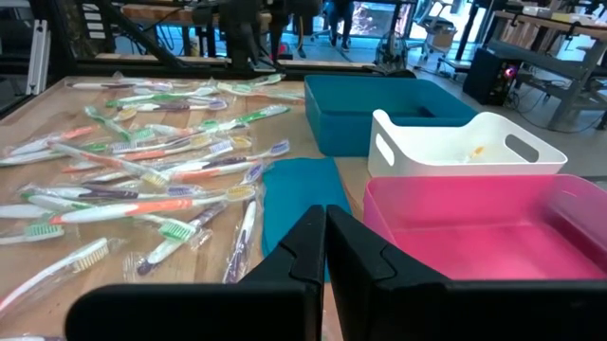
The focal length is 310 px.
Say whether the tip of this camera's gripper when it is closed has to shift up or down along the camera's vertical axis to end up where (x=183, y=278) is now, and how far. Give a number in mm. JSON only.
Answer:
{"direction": "down", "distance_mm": 76}

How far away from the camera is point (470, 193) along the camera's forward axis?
32.4cm

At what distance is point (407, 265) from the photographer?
0.064m

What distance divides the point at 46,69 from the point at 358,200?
0.646 m

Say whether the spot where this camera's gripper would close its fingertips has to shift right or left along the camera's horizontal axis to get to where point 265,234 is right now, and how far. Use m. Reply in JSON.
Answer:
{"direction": "left", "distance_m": 0.048}

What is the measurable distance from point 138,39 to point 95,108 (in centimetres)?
22.9

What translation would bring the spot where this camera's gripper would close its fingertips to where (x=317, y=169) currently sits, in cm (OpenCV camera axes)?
(1.1, -1.9, 31.4)

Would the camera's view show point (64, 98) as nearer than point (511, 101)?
Yes

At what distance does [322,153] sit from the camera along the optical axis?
1.516 feet

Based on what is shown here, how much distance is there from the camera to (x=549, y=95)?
3085 mm

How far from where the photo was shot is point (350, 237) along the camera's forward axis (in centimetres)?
8.0

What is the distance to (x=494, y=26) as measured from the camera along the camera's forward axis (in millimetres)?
3512

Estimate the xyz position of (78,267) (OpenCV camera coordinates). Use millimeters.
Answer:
(-190, 84, 261)

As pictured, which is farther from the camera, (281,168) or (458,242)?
(281,168)

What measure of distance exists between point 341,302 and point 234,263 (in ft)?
0.699

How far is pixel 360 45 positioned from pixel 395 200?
177.93 inches

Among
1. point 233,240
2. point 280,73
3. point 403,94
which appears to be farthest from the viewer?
point 280,73

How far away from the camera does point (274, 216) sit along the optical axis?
0.338 metres

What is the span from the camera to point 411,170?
313 mm

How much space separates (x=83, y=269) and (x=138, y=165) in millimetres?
138

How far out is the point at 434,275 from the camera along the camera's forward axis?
0.059 metres

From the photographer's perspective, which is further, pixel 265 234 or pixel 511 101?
pixel 511 101

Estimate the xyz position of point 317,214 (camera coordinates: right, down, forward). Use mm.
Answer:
(5, 14, 96)

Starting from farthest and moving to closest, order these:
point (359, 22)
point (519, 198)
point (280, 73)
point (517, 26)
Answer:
point (359, 22) > point (517, 26) > point (280, 73) > point (519, 198)

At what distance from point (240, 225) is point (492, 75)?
3640 mm

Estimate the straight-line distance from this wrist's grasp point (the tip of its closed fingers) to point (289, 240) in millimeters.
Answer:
34

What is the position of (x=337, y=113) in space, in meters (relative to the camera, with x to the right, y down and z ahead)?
(0.066, -0.105, 0.578)
